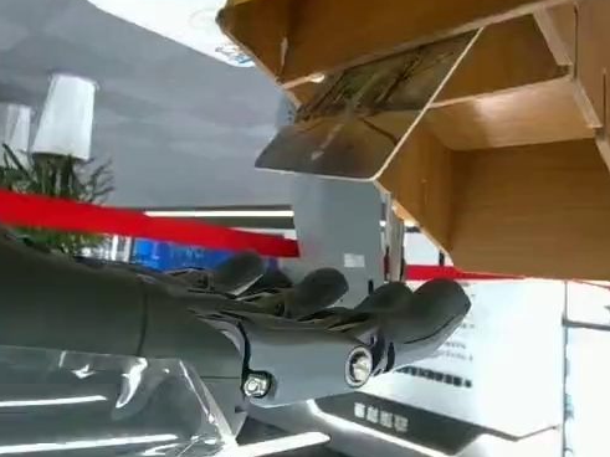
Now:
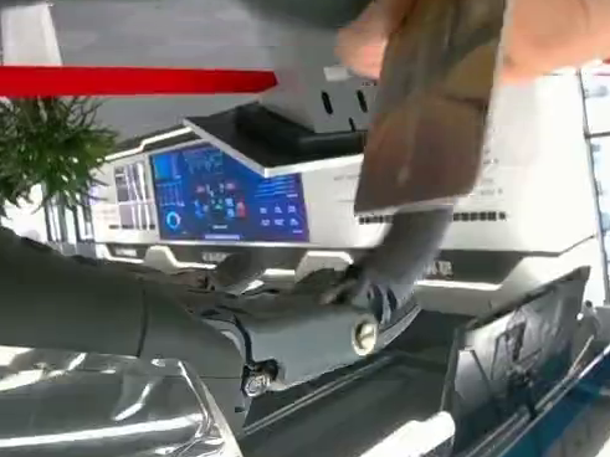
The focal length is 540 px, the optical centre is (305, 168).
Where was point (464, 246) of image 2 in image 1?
[424, 406]
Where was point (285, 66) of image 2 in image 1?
[310, 243]
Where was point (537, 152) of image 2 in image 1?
[513, 326]
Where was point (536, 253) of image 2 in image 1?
[494, 432]
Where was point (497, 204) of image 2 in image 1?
[465, 370]
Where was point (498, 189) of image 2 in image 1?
[469, 355]
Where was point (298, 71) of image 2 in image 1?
[322, 253]
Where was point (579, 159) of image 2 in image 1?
[553, 343]
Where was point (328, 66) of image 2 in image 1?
[348, 252]
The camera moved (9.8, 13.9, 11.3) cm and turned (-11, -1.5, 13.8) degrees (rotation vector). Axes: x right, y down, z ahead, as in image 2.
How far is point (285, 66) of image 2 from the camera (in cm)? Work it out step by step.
Same point in image 1: (310, 243)
Lens distortion: small
With the camera's turn undone = (310, 243) rotated by (11, 1.5, -13.8) degrees = (329, 135)
Shift in y = 135 - 66 = 69 px
Pixels from centre = 135 - 168 = -33 px
Depth = (focal length · move down - pixels from centre · move ahead) / shift = (540 · 13.9 - (-33) · 11.3) / 69 = (7506 - (-372.9)) / 69 = 7878.9 / 69 = 114.2 cm
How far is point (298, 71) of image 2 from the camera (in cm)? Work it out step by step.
Same point in image 1: (322, 253)
Lens distortion: small
With the camera's turn undone = (322, 253) rotated by (11, 1.5, -13.8) degrees = (343, 142)
Shift in y = 142 - 71 = 71 px
Pixels from centre = 142 - 168 = -26 px
Depth = (focal length · move down - pixels from centre · move ahead) / shift = (540 · 13.9 - (-26) · 11.3) / 71 = (7506 - (-293.8)) / 71 = 7799.8 / 71 = 109.9 cm
